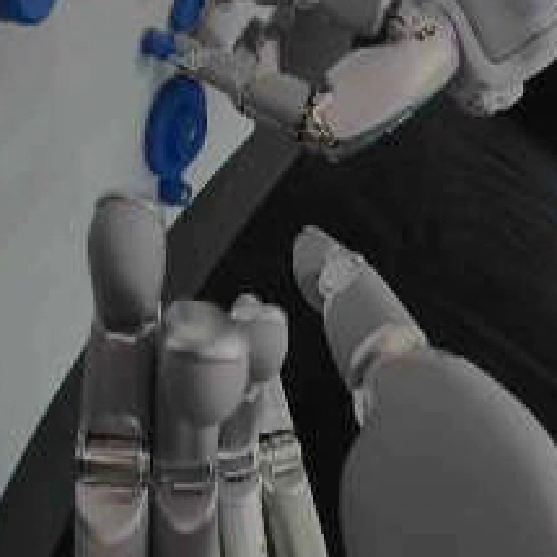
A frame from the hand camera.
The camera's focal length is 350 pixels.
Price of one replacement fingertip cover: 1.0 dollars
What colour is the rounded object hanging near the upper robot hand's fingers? It is blue.
Distance from the spot at (177, 136) to point (27, 366)? Measure in m. Digits only. 0.162
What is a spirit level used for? A spirit level is used to check whether a surface is perfectly horizontal or vertical.
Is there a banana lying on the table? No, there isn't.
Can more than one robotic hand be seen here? Yes, two robotic hands are in view.
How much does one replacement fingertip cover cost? One replacement fingertip cover costs 1.0 dollars.
